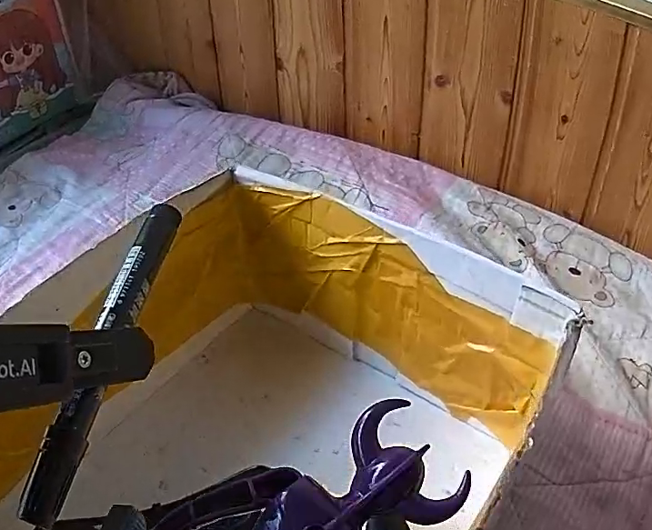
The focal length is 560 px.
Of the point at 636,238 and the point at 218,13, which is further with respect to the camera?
the point at 218,13

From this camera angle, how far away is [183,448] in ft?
1.035

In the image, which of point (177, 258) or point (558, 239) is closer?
point (177, 258)

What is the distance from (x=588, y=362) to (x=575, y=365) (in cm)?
1.3

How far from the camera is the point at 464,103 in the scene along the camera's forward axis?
522mm

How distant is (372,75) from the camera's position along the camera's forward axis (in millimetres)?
562

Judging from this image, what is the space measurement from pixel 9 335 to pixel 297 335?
0.292 m

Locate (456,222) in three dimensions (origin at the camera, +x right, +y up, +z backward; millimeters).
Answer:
(120, 42, -505)

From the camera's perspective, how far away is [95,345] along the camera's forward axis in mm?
161

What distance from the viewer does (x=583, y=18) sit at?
40.8 cm

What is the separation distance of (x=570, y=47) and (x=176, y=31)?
47.5 cm

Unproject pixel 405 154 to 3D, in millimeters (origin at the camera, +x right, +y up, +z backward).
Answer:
(86, 121, -595)

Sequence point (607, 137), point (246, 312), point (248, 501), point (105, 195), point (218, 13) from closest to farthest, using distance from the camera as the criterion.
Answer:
point (248, 501) < point (246, 312) < point (607, 137) < point (105, 195) < point (218, 13)

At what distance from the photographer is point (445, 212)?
1.687 feet

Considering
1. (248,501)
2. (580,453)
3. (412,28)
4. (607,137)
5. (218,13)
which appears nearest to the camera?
(248,501)

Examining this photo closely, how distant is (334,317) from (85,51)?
1.986 ft

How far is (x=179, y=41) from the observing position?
0.675 m

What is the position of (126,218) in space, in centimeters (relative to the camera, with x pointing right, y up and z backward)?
(-18.8, 4.9, -51.2)

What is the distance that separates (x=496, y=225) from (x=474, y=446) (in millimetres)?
242

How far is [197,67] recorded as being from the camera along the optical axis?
68.8cm

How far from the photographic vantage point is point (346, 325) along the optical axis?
0.359 metres

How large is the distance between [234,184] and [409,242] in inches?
4.65

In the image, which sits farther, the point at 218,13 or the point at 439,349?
the point at 218,13
